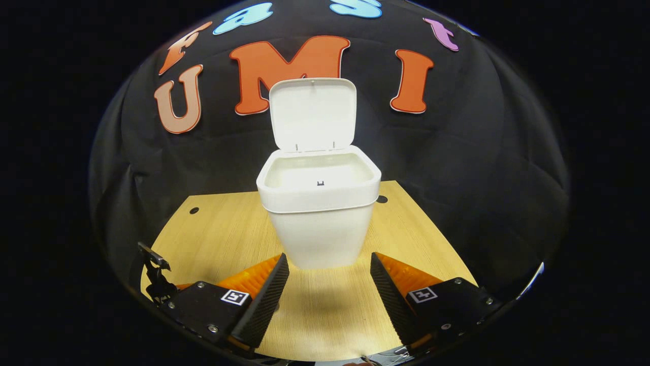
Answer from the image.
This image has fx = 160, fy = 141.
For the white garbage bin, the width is 19.8 centimetres.
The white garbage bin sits 26.1 centimetres from the camera.
